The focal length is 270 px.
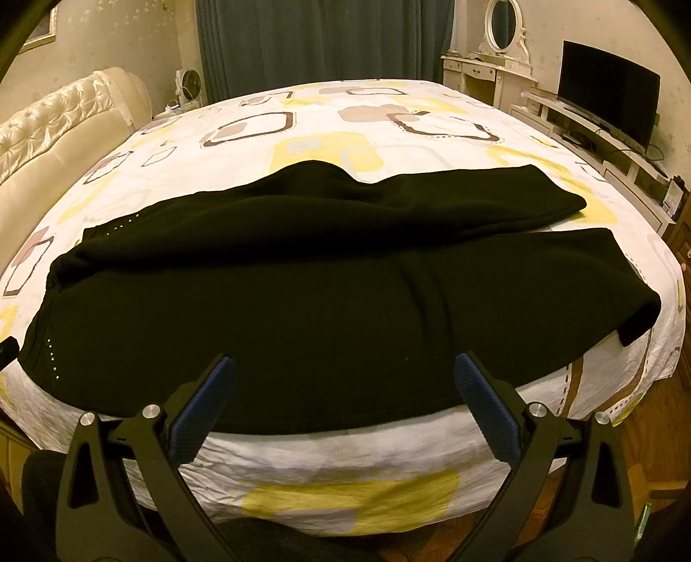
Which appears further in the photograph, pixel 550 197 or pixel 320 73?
pixel 320 73

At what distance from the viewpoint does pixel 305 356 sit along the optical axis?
0.577 feet

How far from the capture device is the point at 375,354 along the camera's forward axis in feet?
0.573

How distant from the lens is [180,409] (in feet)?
0.217

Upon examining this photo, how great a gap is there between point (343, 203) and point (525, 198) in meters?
0.256

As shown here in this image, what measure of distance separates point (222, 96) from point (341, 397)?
3188mm

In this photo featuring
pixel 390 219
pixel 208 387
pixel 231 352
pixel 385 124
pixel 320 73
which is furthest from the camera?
pixel 320 73

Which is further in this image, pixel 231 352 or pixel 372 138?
pixel 372 138

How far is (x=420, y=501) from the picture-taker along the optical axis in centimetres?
11.7

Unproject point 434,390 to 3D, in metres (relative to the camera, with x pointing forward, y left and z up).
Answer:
(0.154, -0.057, -0.072)

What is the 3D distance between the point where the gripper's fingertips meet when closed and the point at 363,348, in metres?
0.051

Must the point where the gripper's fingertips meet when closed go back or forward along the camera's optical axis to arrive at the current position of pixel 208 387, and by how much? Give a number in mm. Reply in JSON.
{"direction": "back", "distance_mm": 46}

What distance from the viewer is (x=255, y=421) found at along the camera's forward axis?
0.146 m

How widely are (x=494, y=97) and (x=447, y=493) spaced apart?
2470mm

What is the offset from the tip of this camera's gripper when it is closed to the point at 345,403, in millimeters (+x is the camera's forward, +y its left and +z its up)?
(24, 1, -41)

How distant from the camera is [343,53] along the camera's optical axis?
2021 mm

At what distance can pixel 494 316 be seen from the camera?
18.7 cm

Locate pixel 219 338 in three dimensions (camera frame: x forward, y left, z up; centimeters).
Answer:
(18.5, 9.8, -4.5)

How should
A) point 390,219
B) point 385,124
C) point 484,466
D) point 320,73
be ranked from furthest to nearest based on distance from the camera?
point 320,73 → point 385,124 → point 390,219 → point 484,466

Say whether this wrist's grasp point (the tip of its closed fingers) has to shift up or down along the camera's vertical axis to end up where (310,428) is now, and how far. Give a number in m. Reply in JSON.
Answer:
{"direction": "down", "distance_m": 0.054}

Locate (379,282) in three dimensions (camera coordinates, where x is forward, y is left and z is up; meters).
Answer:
(0.216, -0.027, -0.003)

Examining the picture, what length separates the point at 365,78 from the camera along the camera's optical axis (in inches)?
88.40

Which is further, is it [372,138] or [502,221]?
[372,138]

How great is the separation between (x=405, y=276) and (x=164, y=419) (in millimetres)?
197

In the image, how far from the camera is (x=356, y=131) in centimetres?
48.9

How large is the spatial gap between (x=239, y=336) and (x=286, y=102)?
3.142 ft

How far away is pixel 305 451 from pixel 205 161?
0.546 m
